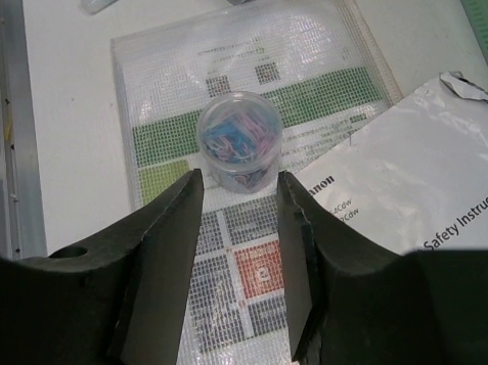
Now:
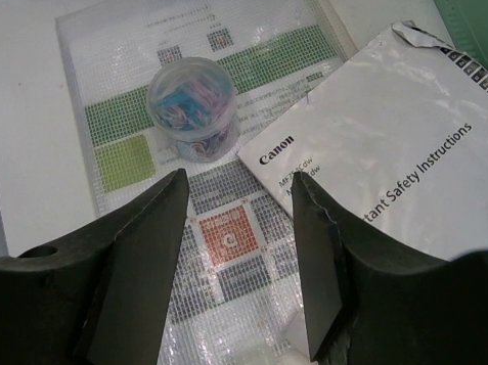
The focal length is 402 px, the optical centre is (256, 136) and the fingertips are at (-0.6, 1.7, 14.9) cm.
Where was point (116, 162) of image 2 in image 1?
[158, 184]
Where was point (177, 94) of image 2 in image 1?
[225, 125]
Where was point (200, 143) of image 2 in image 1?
[243, 176]
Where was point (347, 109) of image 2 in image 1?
[389, 155]
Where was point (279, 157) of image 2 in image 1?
[319, 196]
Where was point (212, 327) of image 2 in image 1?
[239, 361]
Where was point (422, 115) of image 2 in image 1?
[464, 167]
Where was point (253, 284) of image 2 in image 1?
[283, 322]
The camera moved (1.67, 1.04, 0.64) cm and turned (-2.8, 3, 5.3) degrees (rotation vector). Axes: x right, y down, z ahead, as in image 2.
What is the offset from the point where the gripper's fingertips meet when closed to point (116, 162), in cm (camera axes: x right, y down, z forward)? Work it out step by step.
Match in image 1: (158, 184)
Lens distortion: small
Corrected for the turn = (158, 184) rotated by (2.8, -3, -5.3) degrees = (140, 175)
Parallax in x = 140 - 116 = 24 px
Pixels from centre = 140 - 256 = -116 px
Depth = (focal length * move right - pixels from centre * move ahead) / parallax = (402 * 1.67 - (-116) * 0.64) / 24 = (671.34 - (-74.24)) / 24 = 745.58 / 24 = 31.1 cm
Right of the camera = (x - centre x) * depth / focal length = (116 - 256) * 31.1 / 402 = -10.8 cm
Down from the camera = (y - centre y) * depth / focal length = (162 - 136) * 31.1 / 402 = 2.0 cm
Offset = (right, down, depth) - fingertips = (-10.8, 2.0, 31.1) - (-0.6, 1.7, 14.9) = (-10.2, 0.3, 16.2) cm
If I closed now, would that point be between the fingertips? no
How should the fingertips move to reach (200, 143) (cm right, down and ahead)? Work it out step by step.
Match in image 1: (243, 176)
Lens distortion: small
Corrected for the turn = (243, 176) rotated by (2.8, -3, -5.3) degrees = (225, 158)
Parallax in x = 225 - 200 = 25 px
Pixels from centre = 225 - 256 = -31 px
Depth = (focal length * move right - pixels from centre * move ahead) / parallax = (402 * 1.67 - (-31) * 0.64) / 25 = (671.34 - (-19.84)) / 25 = 691.18 / 25 = 27.6 cm
Right of the camera = (x - centre x) * depth / focal length = (200 - 256) * 27.6 / 402 = -3.8 cm
Down from the camera = (y - centre y) * depth / focal length = (143 - 136) * 27.6 / 402 = 0.5 cm
Offset = (right, down, depth) - fingertips = (-3.8, 0.5, 27.6) - (-0.6, 1.7, 14.9) = (-3.2, -1.2, 12.7) cm
If I closed now, would that point be between the fingertips? no
